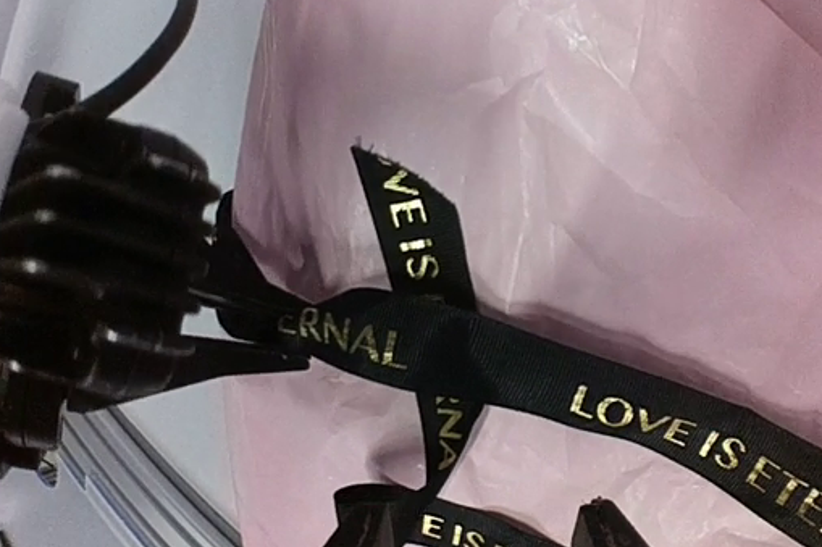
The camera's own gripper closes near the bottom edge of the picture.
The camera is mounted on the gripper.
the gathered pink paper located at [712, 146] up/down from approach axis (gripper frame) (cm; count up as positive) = +6
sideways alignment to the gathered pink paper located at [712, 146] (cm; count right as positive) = +5
